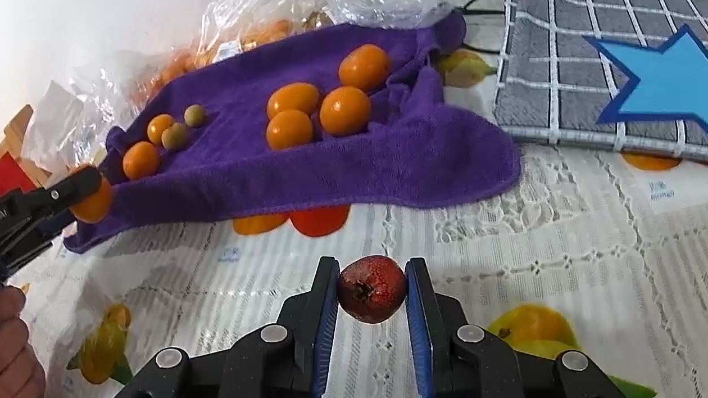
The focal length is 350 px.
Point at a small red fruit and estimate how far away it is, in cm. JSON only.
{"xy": [372, 283], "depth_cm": 10.5}
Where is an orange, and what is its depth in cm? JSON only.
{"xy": [344, 112], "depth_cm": 22.0}
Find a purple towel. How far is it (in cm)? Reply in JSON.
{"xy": [426, 153], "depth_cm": 16.6}
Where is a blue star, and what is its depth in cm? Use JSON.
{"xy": [663, 95], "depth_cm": 15.5}
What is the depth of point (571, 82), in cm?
18.6
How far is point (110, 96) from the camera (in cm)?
39.5
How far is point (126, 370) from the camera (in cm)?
14.5
